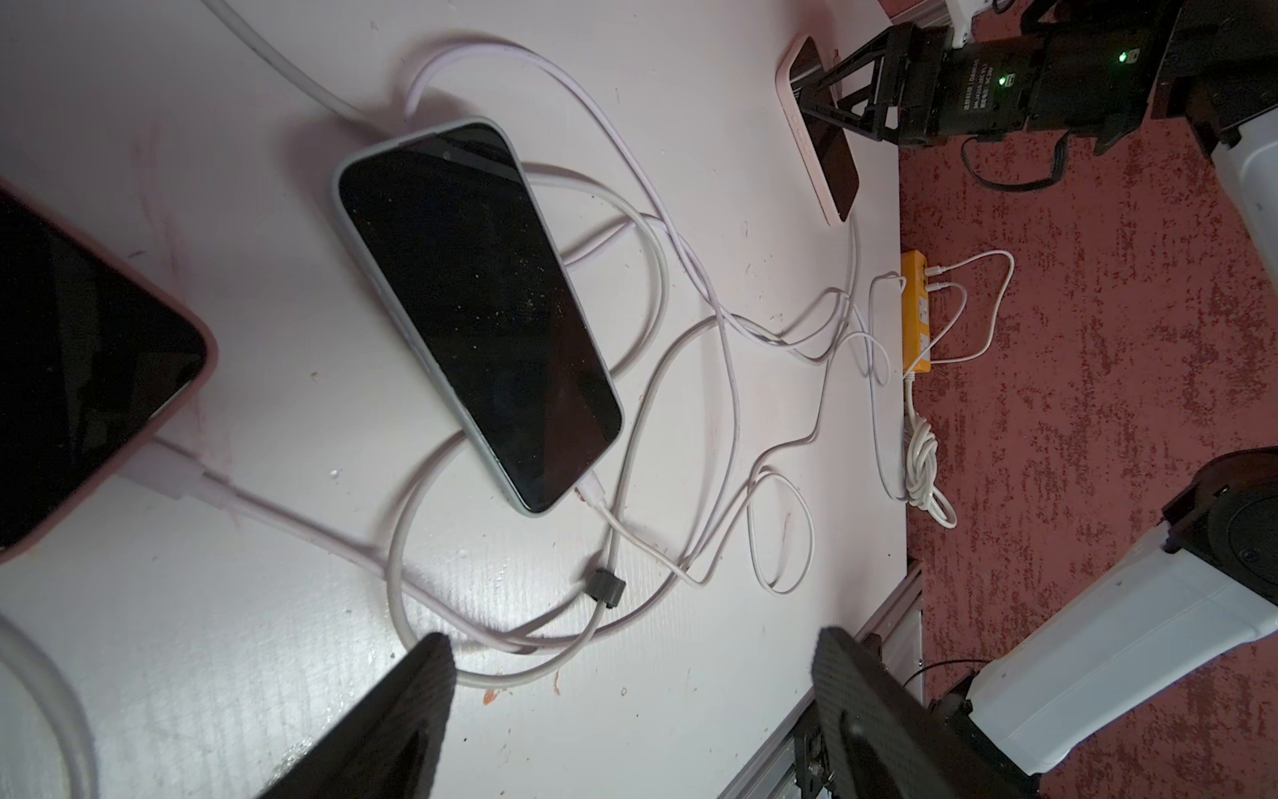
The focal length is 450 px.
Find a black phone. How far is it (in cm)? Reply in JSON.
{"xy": [436, 206], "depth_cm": 16.9}
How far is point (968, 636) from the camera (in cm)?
64.5
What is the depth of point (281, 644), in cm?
15.0
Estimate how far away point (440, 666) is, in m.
0.089
